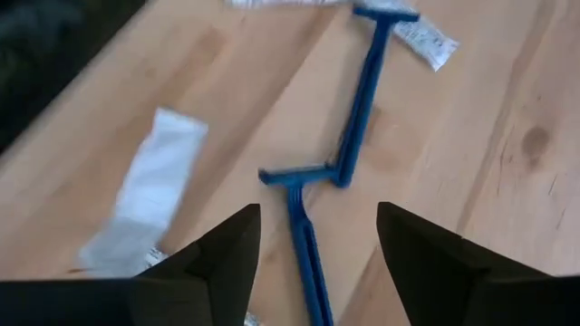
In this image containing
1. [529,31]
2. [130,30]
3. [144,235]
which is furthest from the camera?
[529,31]

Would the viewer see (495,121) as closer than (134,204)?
No

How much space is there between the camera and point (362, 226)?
0.532 feet

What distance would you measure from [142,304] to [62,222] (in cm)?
14.0

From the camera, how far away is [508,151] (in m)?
0.19

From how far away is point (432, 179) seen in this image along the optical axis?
6.87 inches

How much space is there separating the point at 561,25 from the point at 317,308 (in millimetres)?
266

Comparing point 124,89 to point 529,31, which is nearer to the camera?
point 124,89

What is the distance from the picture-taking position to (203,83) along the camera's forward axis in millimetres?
167

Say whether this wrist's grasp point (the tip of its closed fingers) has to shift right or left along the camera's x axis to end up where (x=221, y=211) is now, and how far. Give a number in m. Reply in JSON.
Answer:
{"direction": "left", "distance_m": 0.049}

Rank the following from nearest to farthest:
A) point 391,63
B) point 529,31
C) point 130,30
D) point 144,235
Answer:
point 144,235, point 130,30, point 391,63, point 529,31

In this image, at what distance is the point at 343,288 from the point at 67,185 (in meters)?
0.15

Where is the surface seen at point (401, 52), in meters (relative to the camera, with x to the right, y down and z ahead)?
(0.069, -0.072, 0.191)

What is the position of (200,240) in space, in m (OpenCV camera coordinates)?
(-0.024, 0.020, 0.075)

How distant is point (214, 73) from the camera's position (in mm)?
169

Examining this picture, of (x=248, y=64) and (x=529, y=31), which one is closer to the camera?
(x=248, y=64)

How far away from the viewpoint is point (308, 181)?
162mm

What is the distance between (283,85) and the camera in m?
0.17

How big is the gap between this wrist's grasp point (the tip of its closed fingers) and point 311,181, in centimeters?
5.4

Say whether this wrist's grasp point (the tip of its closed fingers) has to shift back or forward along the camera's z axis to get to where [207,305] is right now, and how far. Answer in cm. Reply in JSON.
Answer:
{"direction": "back", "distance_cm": 5.2}

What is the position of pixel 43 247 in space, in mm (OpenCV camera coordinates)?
(-119, 40, 137)

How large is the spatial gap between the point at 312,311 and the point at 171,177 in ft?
0.33

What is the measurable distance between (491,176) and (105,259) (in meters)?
0.22

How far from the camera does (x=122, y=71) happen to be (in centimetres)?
16.1

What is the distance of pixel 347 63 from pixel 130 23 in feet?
0.43

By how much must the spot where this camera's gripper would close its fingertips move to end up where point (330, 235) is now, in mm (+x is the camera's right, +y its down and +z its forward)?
(8, 21, 49)

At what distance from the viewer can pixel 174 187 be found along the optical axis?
15.1cm
